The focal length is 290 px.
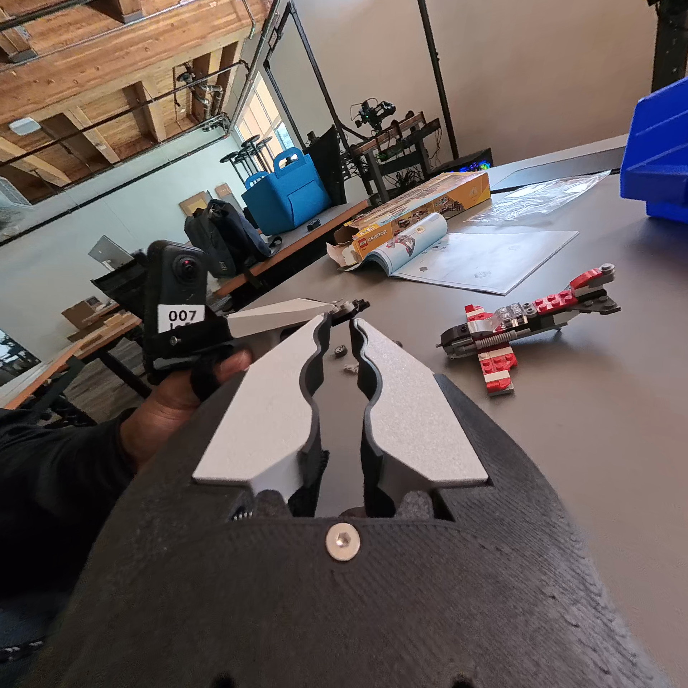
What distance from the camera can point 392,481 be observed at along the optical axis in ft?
0.232

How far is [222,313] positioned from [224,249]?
472 millimetres

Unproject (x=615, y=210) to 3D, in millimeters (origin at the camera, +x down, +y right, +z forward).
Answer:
(-149, 302, 321)

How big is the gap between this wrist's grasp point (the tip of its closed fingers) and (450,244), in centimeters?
35.3

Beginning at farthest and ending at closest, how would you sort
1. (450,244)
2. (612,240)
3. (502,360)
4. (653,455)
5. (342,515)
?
1. (450,244)
2. (612,240)
3. (502,360)
4. (342,515)
5. (653,455)

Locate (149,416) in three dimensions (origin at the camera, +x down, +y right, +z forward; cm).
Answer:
(5.3, -14.1, 21.0)

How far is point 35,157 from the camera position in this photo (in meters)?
4.681

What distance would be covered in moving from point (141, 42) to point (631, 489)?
541.4 centimetres

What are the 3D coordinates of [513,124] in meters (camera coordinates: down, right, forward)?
(-1.847, 1.430, 2.434)

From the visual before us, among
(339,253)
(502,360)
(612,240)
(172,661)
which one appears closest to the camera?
(172,661)

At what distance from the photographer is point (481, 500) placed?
61 mm

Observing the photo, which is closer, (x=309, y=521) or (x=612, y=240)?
(x=309, y=521)

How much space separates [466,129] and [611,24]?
3.689ft

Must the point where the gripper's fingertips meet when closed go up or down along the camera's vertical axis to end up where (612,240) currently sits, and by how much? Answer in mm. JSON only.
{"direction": "up", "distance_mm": 87}

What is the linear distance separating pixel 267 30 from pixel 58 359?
488.6 cm

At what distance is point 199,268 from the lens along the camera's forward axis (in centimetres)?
25.2

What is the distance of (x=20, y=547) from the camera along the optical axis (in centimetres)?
20.7

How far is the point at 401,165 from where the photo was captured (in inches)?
115.79

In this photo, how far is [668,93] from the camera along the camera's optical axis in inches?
9.56

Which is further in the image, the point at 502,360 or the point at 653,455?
the point at 502,360

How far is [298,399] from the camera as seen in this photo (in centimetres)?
8.4

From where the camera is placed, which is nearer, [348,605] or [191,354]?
[348,605]

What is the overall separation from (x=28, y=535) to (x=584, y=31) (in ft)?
10.491

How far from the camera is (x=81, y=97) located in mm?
3338

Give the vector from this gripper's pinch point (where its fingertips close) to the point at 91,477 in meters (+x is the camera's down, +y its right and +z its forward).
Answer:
(0.120, -0.199, 0.076)

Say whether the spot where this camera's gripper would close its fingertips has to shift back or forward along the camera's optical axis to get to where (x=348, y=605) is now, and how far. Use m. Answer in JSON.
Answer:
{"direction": "back", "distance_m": 0.109}

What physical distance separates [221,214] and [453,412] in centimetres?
111.4
